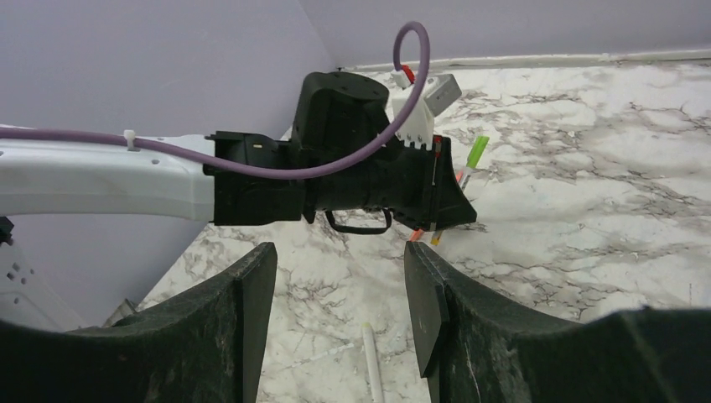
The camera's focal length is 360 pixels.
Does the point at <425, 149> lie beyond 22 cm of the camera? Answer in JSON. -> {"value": true}
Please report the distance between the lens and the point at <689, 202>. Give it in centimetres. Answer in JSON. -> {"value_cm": 37.3}
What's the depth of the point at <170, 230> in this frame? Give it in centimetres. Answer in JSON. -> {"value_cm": 76.0}
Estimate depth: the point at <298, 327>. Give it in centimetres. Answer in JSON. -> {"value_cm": 49.8}
